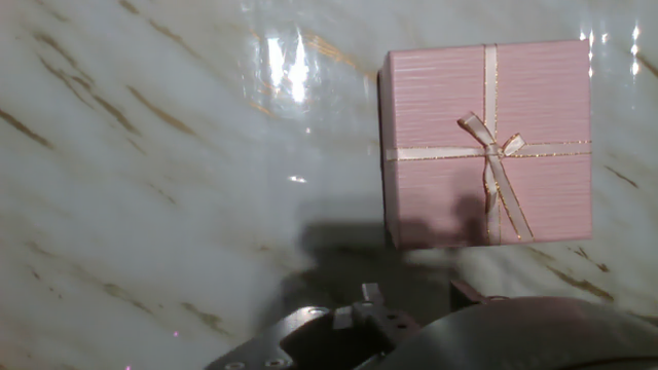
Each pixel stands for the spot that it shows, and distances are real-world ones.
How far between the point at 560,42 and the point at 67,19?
399 mm

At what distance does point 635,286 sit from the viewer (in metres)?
0.46

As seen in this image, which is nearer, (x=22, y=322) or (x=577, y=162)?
(x=577, y=162)

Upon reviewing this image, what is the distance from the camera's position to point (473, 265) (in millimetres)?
442

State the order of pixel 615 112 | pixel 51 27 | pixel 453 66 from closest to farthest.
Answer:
pixel 453 66 < pixel 51 27 < pixel 615 112

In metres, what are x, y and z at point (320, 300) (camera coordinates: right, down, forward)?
(-0.014, 0.106, 0.434)

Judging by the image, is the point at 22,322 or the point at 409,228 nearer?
the point at 409,228

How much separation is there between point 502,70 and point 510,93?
0.02m

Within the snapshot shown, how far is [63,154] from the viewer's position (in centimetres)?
40.7

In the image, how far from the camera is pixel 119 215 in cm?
41.5

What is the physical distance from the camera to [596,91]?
0.43m

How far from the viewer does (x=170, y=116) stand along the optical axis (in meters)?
0.41

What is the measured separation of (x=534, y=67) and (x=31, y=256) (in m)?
0.45

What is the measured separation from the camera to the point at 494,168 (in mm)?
350

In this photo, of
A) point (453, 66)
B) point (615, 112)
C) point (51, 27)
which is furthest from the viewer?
point (615, 112)

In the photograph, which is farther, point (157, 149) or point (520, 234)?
point (157, 149)

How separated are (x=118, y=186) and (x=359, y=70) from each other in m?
0.24

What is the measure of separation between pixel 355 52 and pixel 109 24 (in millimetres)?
211

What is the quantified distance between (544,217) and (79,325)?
1.340 ft

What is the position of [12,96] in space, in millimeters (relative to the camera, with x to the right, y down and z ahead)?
(-277, -78, 399)

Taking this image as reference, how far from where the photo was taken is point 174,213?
417mm

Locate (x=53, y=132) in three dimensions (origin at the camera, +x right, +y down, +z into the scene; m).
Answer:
(-0.244, -0.048, 0.404)

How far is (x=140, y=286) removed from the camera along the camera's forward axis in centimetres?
42.1
